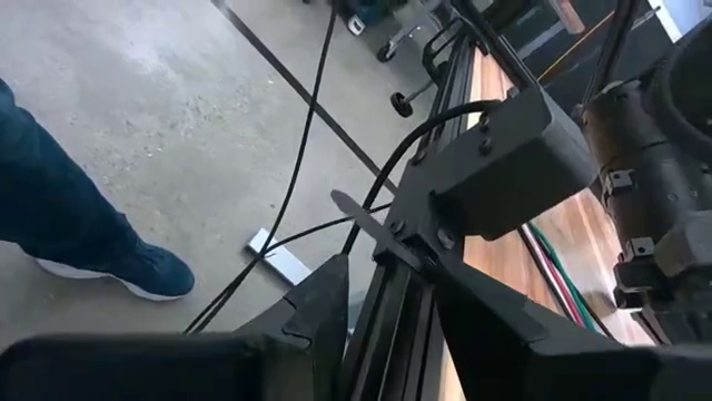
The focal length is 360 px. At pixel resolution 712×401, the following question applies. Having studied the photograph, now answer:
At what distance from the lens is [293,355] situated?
0.153 feet

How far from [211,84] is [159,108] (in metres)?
0.236

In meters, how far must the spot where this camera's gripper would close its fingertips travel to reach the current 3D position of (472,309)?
0.033

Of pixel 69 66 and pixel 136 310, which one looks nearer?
pixel 136 310

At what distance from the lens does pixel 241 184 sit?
1058 mm

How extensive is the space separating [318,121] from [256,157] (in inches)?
15.49

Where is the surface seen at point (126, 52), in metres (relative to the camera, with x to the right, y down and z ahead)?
(-0.657, -0.427, 1.024)

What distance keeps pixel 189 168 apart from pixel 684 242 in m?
1.019

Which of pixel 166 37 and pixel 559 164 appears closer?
pixel 559 164

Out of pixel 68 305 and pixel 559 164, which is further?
pixel 68 305

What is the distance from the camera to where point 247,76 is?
133.1cm

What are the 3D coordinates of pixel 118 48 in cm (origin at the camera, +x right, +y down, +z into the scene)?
(-67.3, -43.6, 101.4)

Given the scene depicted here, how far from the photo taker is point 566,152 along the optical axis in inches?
4.12

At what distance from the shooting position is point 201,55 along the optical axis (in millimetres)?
1228

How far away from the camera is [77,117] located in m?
0.842

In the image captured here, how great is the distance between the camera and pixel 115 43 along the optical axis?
1.014m

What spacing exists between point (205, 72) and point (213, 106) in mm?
147

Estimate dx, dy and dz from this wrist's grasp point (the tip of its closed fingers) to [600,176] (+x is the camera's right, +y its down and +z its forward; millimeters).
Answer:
(138, -34, 110)

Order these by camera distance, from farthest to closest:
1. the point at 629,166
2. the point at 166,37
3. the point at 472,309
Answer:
the point at 166,37, the point at 629,166, the point at 472,309

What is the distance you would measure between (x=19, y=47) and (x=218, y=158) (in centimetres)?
49.6

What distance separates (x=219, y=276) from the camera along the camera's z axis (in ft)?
2.847

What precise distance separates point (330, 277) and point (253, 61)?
1.479 meters

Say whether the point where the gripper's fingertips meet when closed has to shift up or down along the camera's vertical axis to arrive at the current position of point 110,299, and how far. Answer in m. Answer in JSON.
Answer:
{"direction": "down", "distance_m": 0.170}

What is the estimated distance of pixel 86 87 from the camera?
0.895m

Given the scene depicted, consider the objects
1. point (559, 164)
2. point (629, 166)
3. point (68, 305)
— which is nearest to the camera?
point (559, 164)

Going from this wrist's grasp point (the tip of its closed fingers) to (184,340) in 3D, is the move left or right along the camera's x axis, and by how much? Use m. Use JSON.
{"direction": "left", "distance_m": 0.028}

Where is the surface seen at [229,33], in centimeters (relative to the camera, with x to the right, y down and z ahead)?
(-48.9, -65.1, 139.0)
